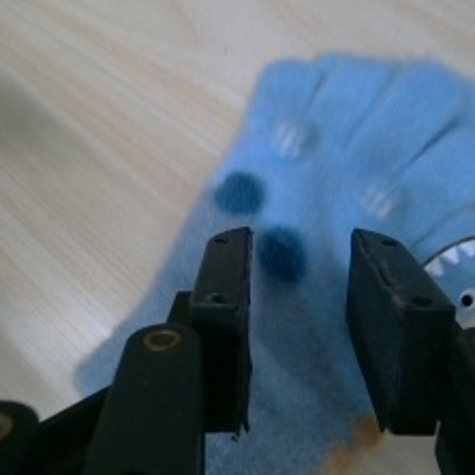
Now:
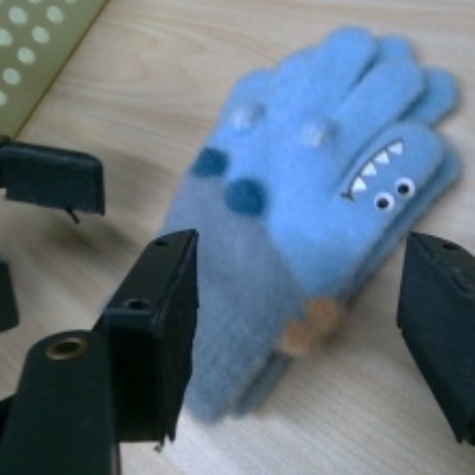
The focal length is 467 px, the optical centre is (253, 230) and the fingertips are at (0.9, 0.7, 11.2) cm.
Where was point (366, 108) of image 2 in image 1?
[442, 183]
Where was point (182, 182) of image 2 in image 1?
[206, 213]
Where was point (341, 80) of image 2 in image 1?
[418, 133]
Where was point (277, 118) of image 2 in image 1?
[334, 155]
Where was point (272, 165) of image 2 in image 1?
[326, 221]
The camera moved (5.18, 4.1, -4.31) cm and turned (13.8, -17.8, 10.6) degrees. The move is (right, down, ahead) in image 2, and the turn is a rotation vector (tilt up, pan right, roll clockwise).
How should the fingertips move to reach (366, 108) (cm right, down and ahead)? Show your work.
Match in image 1: (442, 183)
Lens distortion: small
Corrected for the turn = (442, 183) rotated by (-13.8, 17.8, -10.6) degrees = (636, 242)
Disparity in x = 636 - 366 = 270 px
Pixels from centre = 636 - 253 = 383 px
Depth = (focal length * move right - pixels from centre * move ahead) / disparity = (467 * 5.18 - 383 * (-4.31)) / 270 = (2419.06 - (-1650.73)) / 270 = 4069.79 / 270 = 15.1 cm
Right of the camera = (x - centre x) * depth / focal length = (366 - 253) * 15.1 / 467 = 3.7 cm
Down from the camera = (y - centre y) * depth / focal length = (108 - 230) * 15.1 / 467 = -3.9 cm
Offset = (right, down, depth) - fingertips = (3.7, -3.9, 15.1) - (0.9, 0.7, 11.2) = (2.8, -4.6, 3.9) cm
Between the fingers? no
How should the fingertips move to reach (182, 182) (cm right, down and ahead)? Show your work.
Match in image 1: (206, 213)
Lens distortion: small
Corrected for the turn = (206, 213) rotated by (-13.8, 17.8, -10.6) degrees = (362, 323)
Disparity in x = 362 - 182 = 180 px
Pixels from centre = 362 - 253 = 109 px
Depth = (focal length * move right - pixels from centre * move ahead) / disparity = (467 * 5.18 - 109 * (-4.31)) / 180 = (2419.06 - (-469.79)) / 180 = 2888.85 / 180 = 16.0 cm
Right of the camera = (x - centre x) * depth / focal length = (182 - 253) * 16.0 / 467 = -2.4 cm
Down from the camera = (y - centre y) * depth / focal length = (182 - 230) * 16.0 / 467 = -1.6 cm
Offset = (right, down, depth) - fingertips = (-2.4, -1.6, 16.0) - (0.9, 0.7, 11.2) = (-3.3, -2.3, 4.8) cm
Between the fingers? no
